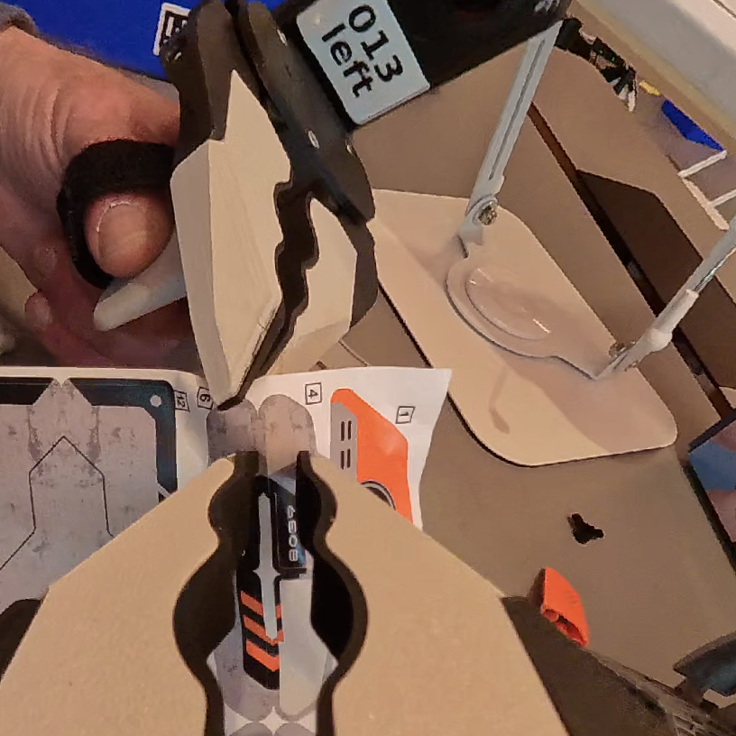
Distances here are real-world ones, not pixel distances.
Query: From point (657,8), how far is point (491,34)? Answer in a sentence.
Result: It's about 13.4 cm.
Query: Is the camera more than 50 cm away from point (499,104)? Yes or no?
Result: yes
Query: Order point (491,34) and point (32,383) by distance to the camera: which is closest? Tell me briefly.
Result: point (32,383)
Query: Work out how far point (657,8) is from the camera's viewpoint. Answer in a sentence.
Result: I'd say 35.2 cm.
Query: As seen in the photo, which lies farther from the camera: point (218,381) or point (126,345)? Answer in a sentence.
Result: I think point (126,345).
